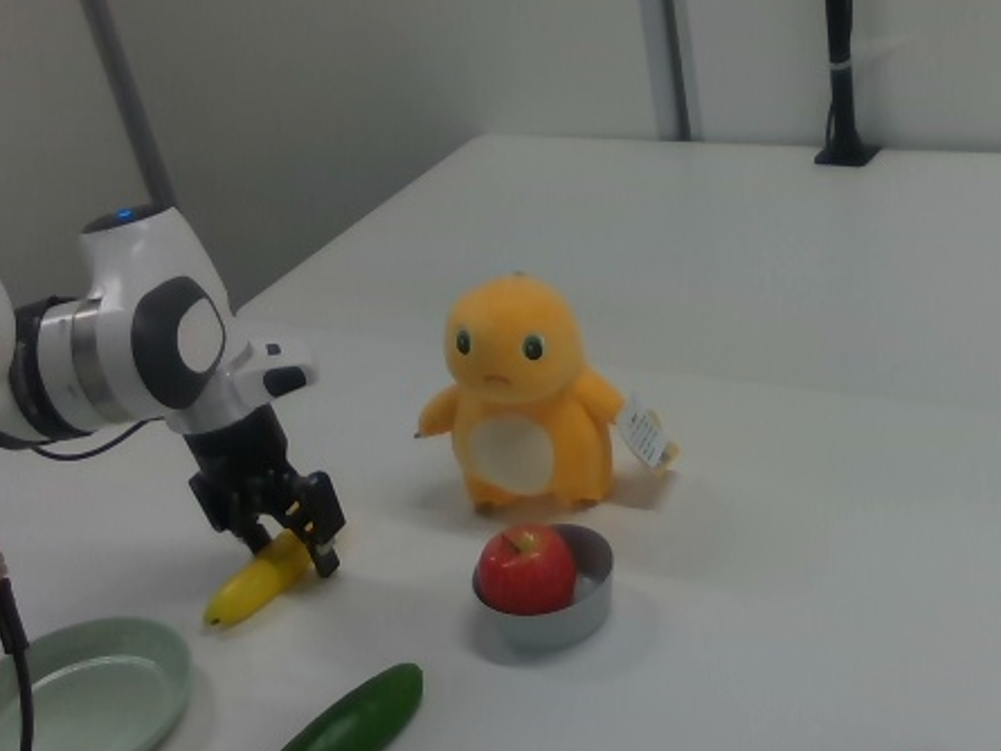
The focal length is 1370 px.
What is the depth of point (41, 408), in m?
0.98
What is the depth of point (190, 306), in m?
1.00
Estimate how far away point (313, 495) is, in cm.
114.7
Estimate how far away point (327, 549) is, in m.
1.19
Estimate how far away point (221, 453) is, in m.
1.12
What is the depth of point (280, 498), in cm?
116.4
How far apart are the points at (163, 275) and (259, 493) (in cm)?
22.4
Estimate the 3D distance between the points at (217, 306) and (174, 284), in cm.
6.1
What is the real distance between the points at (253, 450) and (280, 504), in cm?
6.2
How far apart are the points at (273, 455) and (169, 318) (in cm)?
19.3
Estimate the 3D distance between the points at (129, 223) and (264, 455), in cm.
22.2
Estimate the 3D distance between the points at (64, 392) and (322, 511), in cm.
25.0
